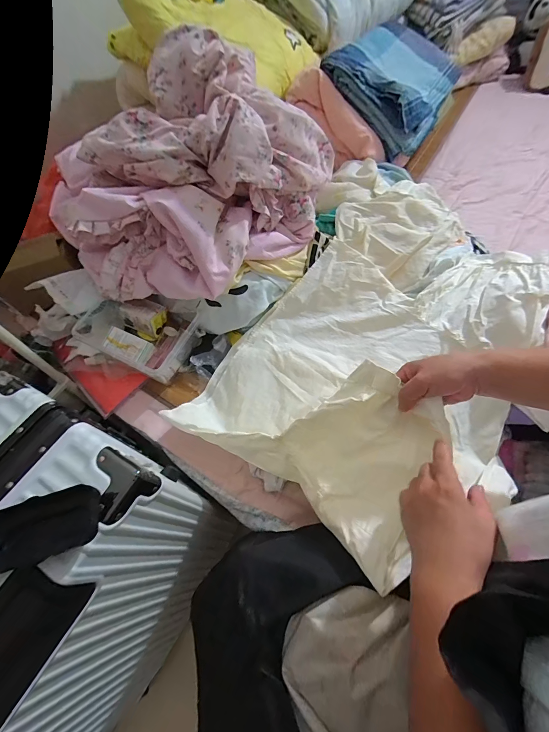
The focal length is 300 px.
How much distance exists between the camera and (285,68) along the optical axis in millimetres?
731

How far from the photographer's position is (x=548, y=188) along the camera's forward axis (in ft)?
2.843

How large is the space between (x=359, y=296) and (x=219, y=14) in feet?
2.290

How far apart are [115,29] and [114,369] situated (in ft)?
2.443

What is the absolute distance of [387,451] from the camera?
0.421 m

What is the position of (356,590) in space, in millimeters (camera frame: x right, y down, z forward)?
(97, 263, 358)

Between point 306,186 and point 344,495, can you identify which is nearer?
point 344,495

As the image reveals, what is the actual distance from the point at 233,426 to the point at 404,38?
1.131m

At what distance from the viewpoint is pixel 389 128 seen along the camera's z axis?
0.720m

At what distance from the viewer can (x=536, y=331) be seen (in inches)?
19.26

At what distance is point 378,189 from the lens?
691 millimetres

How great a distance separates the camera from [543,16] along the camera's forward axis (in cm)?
110.3

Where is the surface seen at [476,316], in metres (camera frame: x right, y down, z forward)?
(0.341, -0.084, 0.514)

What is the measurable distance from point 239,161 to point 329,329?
1.035 feet

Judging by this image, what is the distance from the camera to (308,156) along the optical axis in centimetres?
53.6

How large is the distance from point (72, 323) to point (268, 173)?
0.491 meters

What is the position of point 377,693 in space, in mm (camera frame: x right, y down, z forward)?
(103, 325, 302)

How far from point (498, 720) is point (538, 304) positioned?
20.56 inches

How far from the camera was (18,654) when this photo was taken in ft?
0.909

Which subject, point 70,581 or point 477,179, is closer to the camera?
point 70,581

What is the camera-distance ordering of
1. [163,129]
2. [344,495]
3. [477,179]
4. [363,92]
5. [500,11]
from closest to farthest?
[344,495]
[163,129]
[363,92]
[477,179]
[500,11]

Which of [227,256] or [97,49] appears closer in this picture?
[227,256]

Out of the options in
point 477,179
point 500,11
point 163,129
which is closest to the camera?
point 163,129
